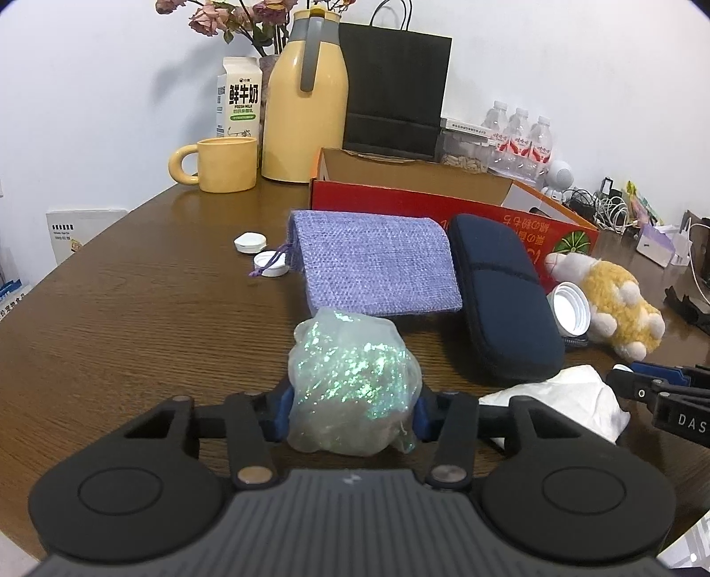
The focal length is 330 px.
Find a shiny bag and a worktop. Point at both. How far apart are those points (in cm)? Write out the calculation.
Shiny bag: at (351, 377), depth ≈ 11.6 cm
Worktop: at (133, 311), depth ≈ 20.3 cm
Difference across the image ≈ 15.9 cm
Depth difference = 20.3 - 11.6 = 8.7 cm
Total distance = √(difference across the image² + depth difference²) = √(15.9² + 8.7²) = 18.1 cm
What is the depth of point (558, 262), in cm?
26.3
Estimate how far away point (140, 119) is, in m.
0.654
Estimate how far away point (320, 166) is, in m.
0.341
